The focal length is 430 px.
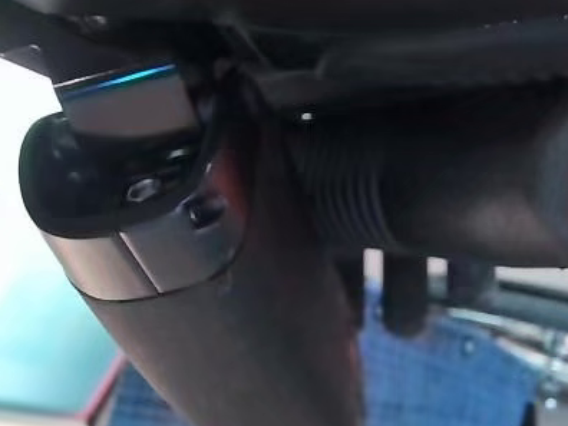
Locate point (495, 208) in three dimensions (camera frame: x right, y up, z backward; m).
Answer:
(0.033, 0.001, -0.064)

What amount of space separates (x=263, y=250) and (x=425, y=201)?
2.8cm

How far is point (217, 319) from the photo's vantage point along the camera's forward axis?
7.0cm

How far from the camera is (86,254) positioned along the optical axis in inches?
2.52

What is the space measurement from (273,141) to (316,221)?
0.017 metres

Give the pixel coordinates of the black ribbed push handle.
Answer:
[465, 178]

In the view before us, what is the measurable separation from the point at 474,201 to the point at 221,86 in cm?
4.2

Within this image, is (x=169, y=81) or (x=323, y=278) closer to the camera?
(x=169, y=81)

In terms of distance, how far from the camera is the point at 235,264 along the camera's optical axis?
6.6 centimetres

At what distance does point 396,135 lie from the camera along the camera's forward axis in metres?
0.073

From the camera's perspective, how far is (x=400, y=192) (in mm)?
71

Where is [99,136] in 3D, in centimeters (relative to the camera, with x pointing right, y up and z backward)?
(-2.5, 1.0, -6.6)

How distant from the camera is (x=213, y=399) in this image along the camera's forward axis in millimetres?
81

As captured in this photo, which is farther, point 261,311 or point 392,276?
point 392,276

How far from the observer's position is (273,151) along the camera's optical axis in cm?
7.2

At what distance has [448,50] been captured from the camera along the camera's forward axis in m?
0.053
